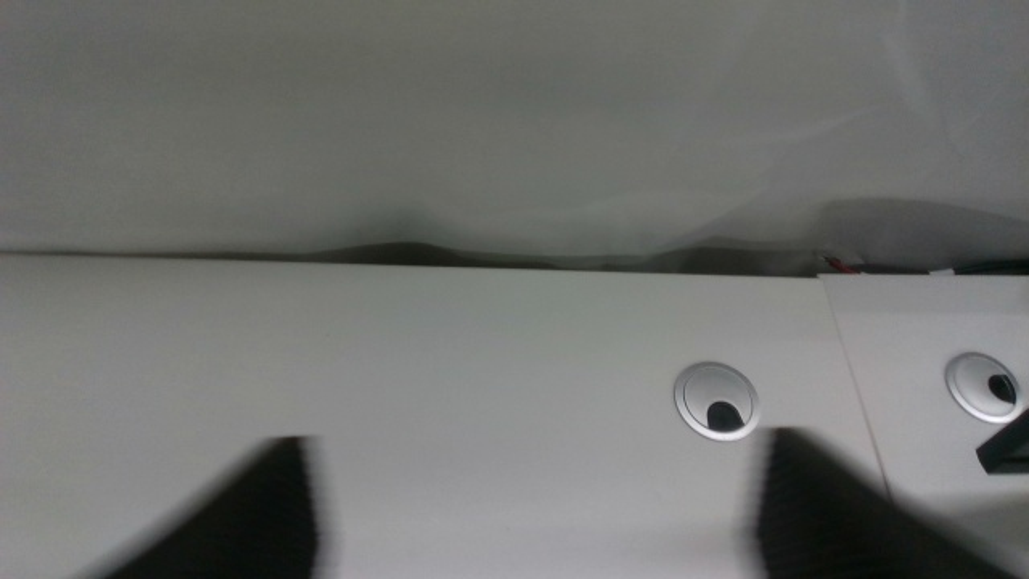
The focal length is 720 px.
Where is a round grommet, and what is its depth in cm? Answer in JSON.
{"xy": [716, 394], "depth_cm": 47.4}
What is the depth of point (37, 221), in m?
0.45
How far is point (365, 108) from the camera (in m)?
0.40
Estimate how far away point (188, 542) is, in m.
0.08
